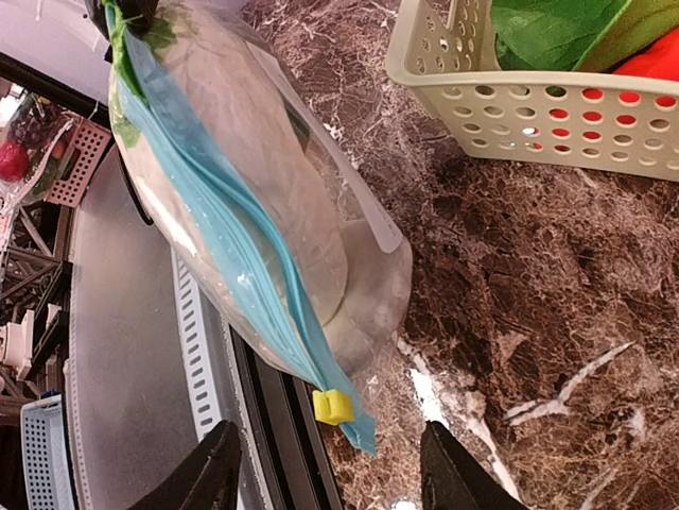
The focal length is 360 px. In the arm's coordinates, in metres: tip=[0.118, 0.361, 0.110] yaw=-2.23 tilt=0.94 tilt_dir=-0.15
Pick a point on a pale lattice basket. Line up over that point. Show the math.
Pale lattice basket: pixel (611, 122)
Spot straight below the gripper: (367, 430)
Offset right in the image ≈ 0.106 m
Offset up in the image ≈ 0.103 m
Image right, in the arm's axes = (cos(yaw), sin(yaw)) = (cos(-2.23), sin(-2.23)) = (-0.612, -0.790)
Image up, in the arm's axes = (-sin(yaw), cos(yaw)) = (0.790, -0.612)
Move = offset right · image right + offset up · image up = 0.106 · (-0.612, -0.790) + 0.103 · (0.790, -0.612) = (0.016, -0.147) m
Target = tip + move = (0.118, 0.361) + (0.016, -0.147) = (0.134, 0.214) m
Distance to move = √(0.016² + (-0.147)²) = 0.148 m
Lined up already (within 0.02 m)? 0.148 ≥ 0.02, so no
